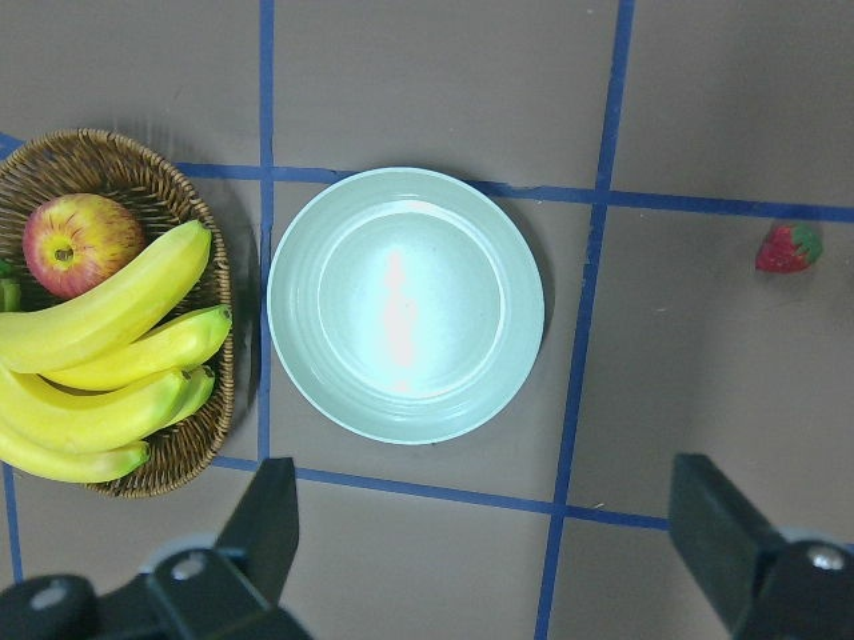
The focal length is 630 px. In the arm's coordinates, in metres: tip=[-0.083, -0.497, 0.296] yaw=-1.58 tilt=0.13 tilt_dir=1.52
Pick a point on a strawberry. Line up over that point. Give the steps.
Strawberry: pixel (790, 247)
Spot straight below the gripper: (515, 293)
Gap right in the image ~ 0.169 m
Gap up in the image ~ 0.033 m
Image right, in the arm's axes = (cos(yaw), sin(yaw)) = (cos(-1.58), sin(-1.58)) = (-0.009, -1.000)
Image up, in the arm's axes = (-sin(yaw), cos(yaw)) = (1.000, -0.009)
Move = gap right * image right + gap up * image up = 0.169 * (-0.009, -1.000) + 0.033 * (1.000, -0.009) = (0.031, -0.169) m
Goal = tip + move = (-0.083, -0.497) + (0.031, -0.169) = (-0.052, -0.666) m
Length of the move = sqrt(0.031**2 + (-0.169)**2) = 0.172 m
Lined up before moving (within 0.02 m)? 0.172 >= 0.02, so no
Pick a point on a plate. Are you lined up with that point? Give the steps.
Plate: pixel (407, 310)
Spot straight below the gripper: (515, 293)
Gap right in the image ~ -0.078 m
Gap up in the image ~ -0.014 m
Image right, in the arm's axes = (cos(yaw), sin(yaw)) = (cos(-1.58), sin(-1.58)) = (-0.009, -1.000)
Image up, in the arm's axes = (-sin(yaw), cos(yaw)) = (1.000, -0.009)
Move = gap right * image right + gap up * image up = -0.078 * (-0.009, -1.000) + (-0.014) * (1.000, -0.009) = (-0.013, 0.078) m
Goal = tip + move = (-0.083, -0.497) + (-0.013, 0.078) = (-0.096, -0.419) m
Length of the move = sqrt((-0.013)**2 + 0.078**2) = 0.079 m
Lined up (within 0.02 m)? 0.079 >= 0.02, so no
